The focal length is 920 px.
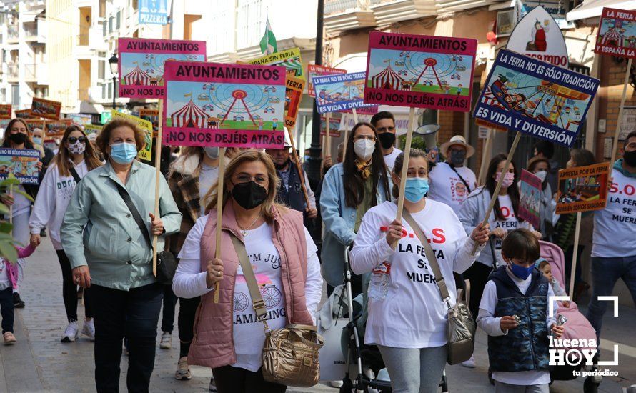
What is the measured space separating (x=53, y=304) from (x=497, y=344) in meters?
7.00

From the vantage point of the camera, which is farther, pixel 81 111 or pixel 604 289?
pixel 81 111

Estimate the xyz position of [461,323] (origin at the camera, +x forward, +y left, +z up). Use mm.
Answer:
(5199, -811, -714)

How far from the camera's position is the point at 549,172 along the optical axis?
11.2 m

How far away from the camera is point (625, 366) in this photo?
8539 millimetres

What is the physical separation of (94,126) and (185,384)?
1070 centimetres

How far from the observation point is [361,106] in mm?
12305

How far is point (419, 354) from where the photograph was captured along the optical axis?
524 cm

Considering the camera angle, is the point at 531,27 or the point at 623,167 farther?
the point at 531,27

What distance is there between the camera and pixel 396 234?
5.04 metres

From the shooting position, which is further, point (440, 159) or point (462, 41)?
point (440, 159)

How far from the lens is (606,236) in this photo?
316 inches

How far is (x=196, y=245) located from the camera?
16.1ft

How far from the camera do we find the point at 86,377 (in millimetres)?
7684

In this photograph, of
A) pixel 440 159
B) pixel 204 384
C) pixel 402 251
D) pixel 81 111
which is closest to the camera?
pixel 402 251

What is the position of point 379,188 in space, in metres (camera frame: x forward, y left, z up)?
(7.18, -0.48, 0.06)

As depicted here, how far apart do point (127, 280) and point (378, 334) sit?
1815mm

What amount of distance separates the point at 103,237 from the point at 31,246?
261 cm

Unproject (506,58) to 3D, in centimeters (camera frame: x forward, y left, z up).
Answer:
(594, -121, 89)

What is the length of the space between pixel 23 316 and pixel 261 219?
6.34m

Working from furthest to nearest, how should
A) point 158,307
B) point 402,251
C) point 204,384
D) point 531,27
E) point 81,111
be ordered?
point 81,111, point 531,27, point 204,384, point 158,307, point 402,251

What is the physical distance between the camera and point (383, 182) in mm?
7180

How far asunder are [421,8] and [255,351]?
15492mm
